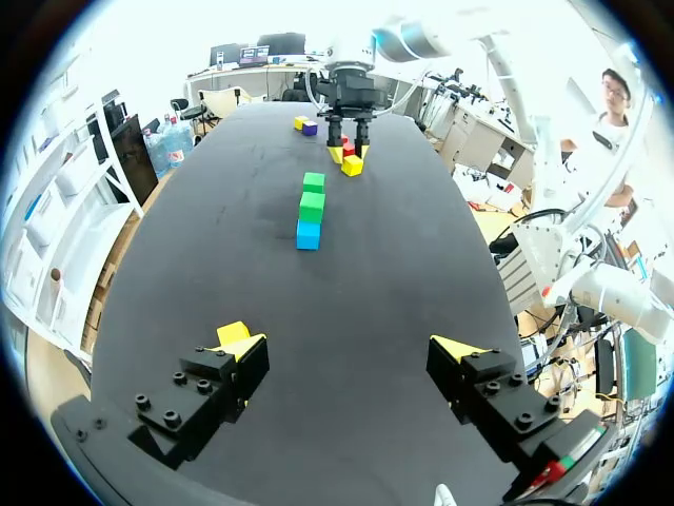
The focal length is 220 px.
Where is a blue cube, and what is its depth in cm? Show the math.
Location: (308, 231)
Opposite edges: (306, 248), (309, 222)
Span in the image = √((309 - 306)² + (248 - 222)²) = 26 px
Actual span ≈ 3.6 cm
Depth = focal length × actual span / span in the image = 220 × 3.6 / 26 = 30.5 cm
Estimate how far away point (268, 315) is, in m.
0.247
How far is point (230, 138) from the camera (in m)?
0.469
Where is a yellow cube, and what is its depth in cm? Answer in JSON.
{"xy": [233, 332], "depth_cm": 19.9}
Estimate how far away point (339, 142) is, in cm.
38.2
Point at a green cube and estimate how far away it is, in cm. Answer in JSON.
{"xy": [312, 202], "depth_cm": 28.1}
